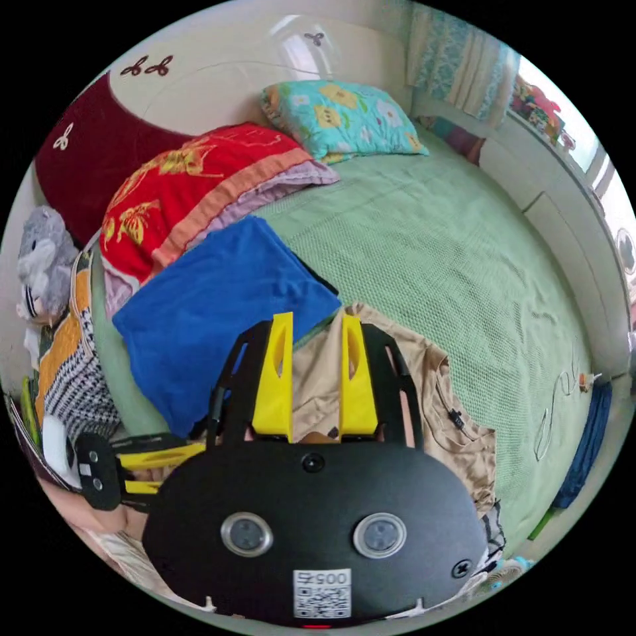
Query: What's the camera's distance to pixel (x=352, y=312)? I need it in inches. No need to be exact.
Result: I'd say 10 inches.
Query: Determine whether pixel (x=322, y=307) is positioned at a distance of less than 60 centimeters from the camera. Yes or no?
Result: Yes.
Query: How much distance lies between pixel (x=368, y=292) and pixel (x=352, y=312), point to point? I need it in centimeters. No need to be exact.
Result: Around 6 centimeters, point to point.
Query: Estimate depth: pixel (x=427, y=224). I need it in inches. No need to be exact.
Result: Looks like 13 inches.
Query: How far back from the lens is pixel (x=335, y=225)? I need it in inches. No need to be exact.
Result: Around 13 inches.
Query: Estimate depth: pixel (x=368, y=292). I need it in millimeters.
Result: Somewhere near 279 millimeters.
